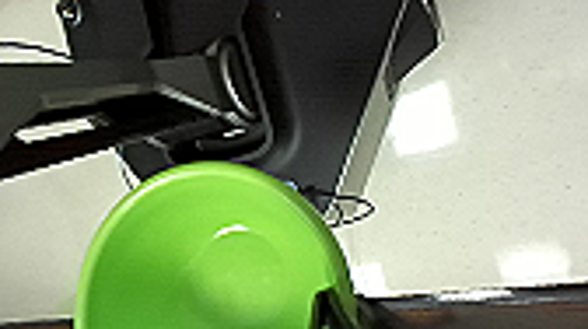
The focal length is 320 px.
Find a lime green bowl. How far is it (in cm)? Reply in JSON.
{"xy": [215, 257], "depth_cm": 18.2}
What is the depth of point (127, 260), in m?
0.169
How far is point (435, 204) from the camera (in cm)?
73.6
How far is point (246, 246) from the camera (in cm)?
18.0
